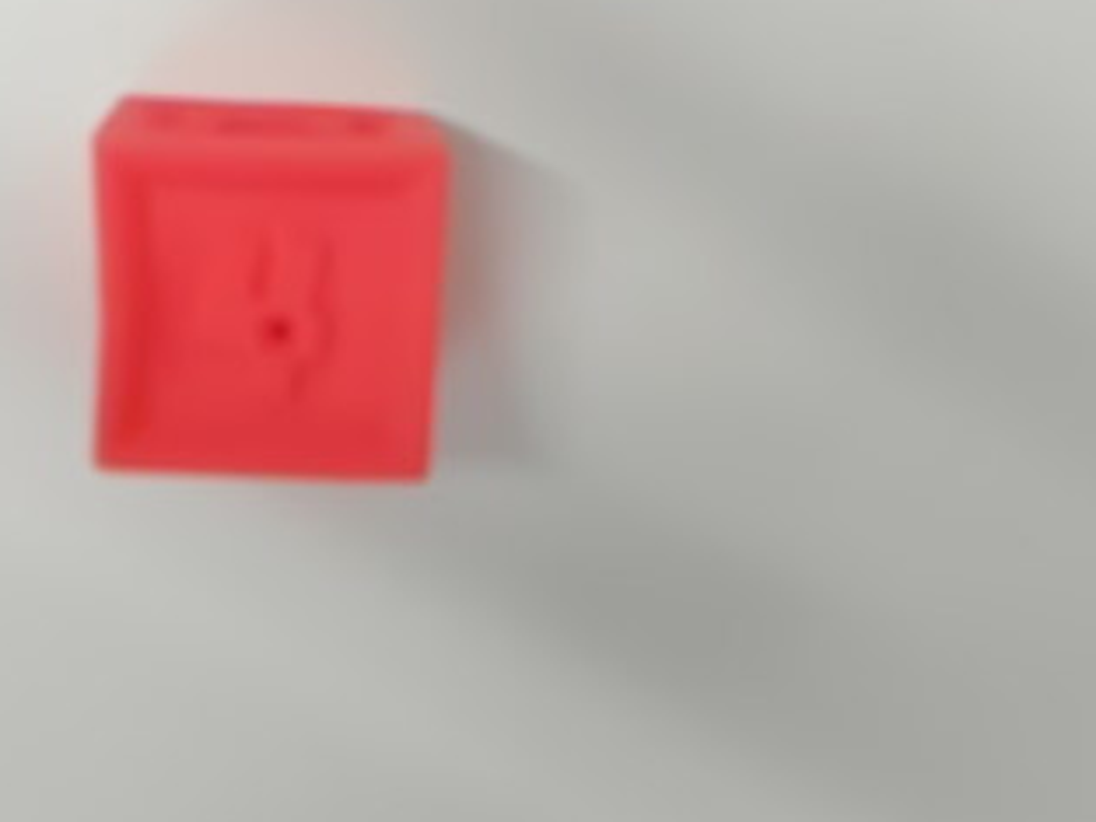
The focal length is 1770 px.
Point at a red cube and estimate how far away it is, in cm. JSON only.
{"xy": [274, 232], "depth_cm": 27.1}
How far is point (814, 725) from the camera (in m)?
0.345
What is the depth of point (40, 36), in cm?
30.5
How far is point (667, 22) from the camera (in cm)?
30.5
